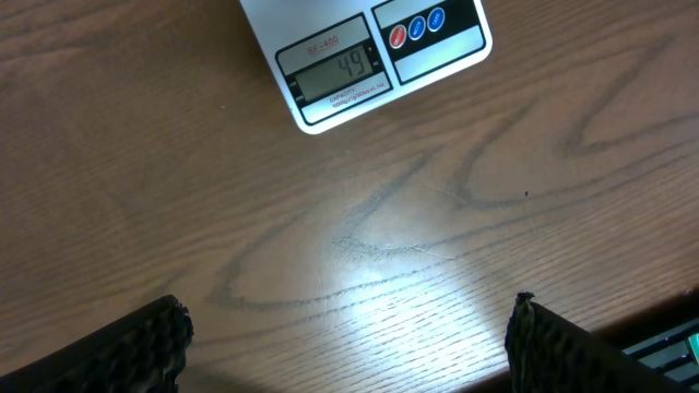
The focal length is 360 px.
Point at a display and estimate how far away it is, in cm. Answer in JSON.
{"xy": [345, 69], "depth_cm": 24.9}
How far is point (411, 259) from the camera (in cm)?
28.6
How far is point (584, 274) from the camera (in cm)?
28.9
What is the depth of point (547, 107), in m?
0.271
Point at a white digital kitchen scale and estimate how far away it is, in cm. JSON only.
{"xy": [355, 50], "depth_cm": 24.6}
